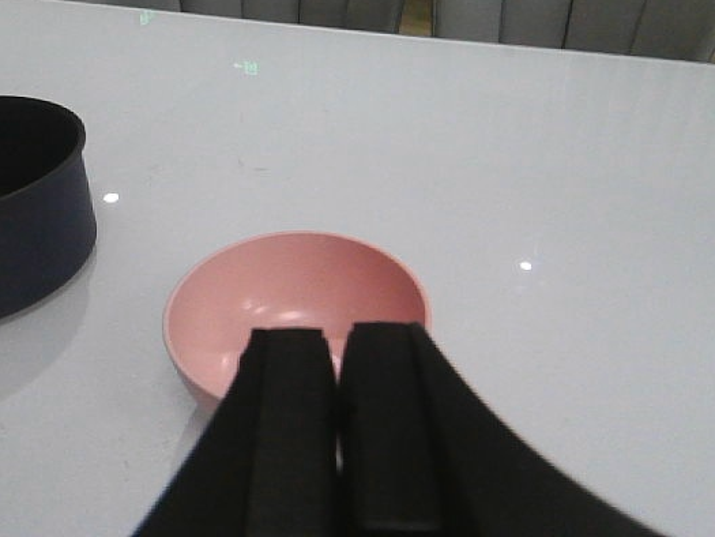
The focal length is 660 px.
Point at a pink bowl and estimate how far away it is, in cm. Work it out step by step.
Location: (323, 281)
Edges: (167, 342), (407, 269)
Size in the image = √((407 - 167)² + (342 - 269)²) = 251 px
Real size ≈ 14.1 cm
Depth = focal length × real size / size in the image = 660 × 14.1 / 251 = 37.1 cm
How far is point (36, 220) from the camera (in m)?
0.40
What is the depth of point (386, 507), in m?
0.08
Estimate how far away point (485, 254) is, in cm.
47.8
